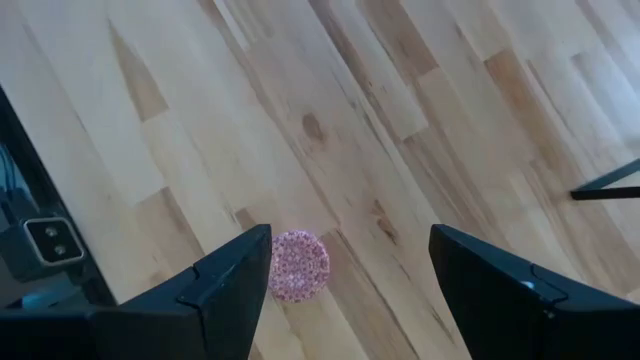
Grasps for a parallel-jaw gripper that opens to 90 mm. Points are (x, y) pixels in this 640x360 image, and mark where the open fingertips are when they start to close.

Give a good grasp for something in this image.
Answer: [[267, 259], [338, 264]]

